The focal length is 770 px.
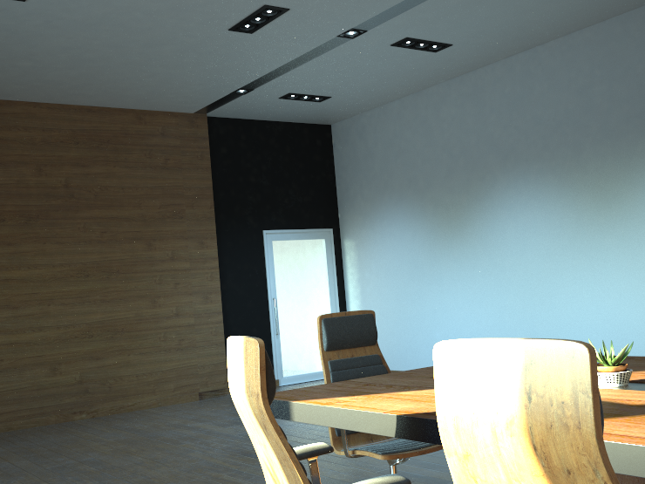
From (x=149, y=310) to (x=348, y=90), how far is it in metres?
3.67

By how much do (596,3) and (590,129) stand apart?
127 cm

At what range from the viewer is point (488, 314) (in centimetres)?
920

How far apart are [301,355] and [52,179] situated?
4.16 m

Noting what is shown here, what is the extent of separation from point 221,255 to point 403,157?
2.74m

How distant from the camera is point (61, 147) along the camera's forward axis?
9020 millimetres

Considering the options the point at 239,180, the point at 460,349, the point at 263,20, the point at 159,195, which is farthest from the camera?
the point at 239,180

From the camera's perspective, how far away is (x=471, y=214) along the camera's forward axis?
30.8 feet

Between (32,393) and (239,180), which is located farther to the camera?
(239,180)

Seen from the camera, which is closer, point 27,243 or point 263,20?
point 263,20

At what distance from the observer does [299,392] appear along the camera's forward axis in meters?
3.49

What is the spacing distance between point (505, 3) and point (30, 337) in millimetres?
6095

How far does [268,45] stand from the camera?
25.2ft

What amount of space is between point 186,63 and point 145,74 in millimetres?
546

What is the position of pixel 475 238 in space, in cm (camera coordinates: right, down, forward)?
(183, -4, 934)

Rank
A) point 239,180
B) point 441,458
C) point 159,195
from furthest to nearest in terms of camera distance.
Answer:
1. point 239,180
2. point 159,195
3. point 441,458

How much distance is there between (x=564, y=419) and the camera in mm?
1423

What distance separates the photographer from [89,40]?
706cm

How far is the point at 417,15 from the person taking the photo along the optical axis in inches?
284

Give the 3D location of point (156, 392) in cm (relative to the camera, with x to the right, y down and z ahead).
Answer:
(-205, 186, 940)

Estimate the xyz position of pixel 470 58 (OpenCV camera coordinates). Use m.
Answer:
(1.65, -2.05, 8.80)

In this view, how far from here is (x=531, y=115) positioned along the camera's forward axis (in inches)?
341

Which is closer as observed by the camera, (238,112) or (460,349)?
(460,349)
